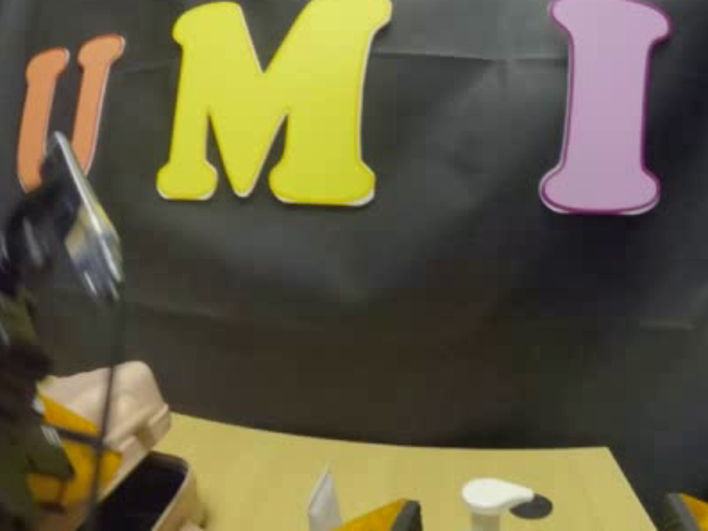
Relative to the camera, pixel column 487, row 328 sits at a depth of 79.9 cm.
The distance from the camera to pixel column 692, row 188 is 72.2 cm.
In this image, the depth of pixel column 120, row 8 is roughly 83.4 cm.
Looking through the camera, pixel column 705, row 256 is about 73.9 cm away.
